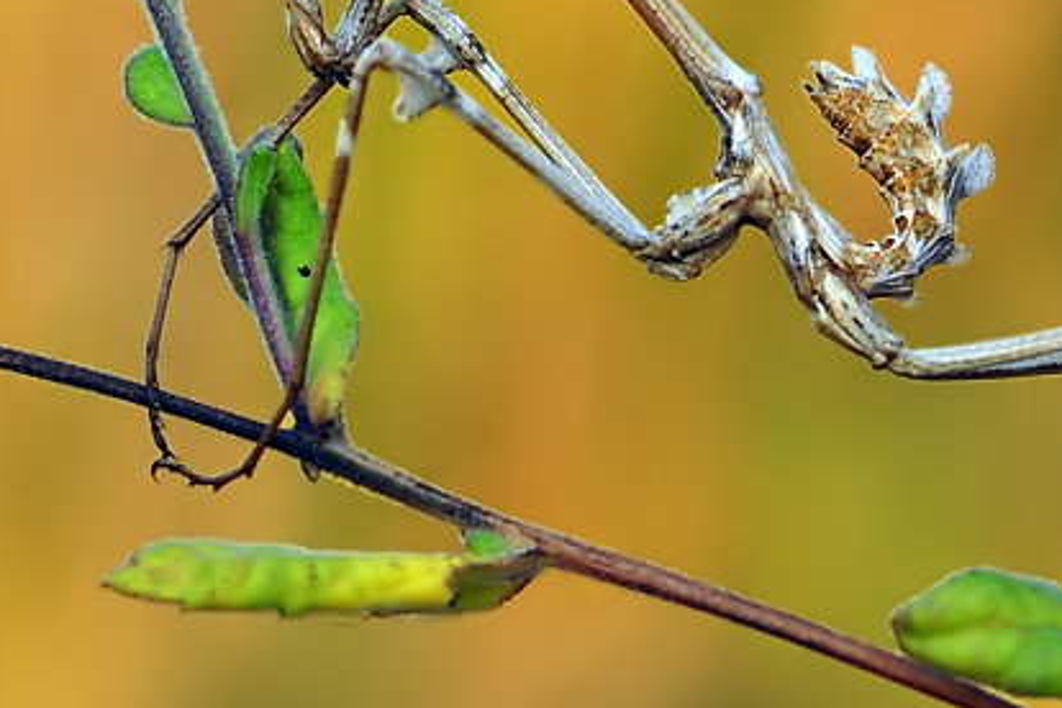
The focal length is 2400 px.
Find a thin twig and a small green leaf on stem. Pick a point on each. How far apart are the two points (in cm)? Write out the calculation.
Thin twig: pixel (339, 468), depth ≈ 10.3 cm
Small green leaf on stem: pixel (319, 581), depth ≈ 9.6 cm
Difference across the image ≈ 0.3 cm
Depth difference = 10.3 - 9.6 = 0.7 cm
Total distance = √(difference across the image² + depth difference²) = √(0.3² + 0.7²) = 0.8 cm
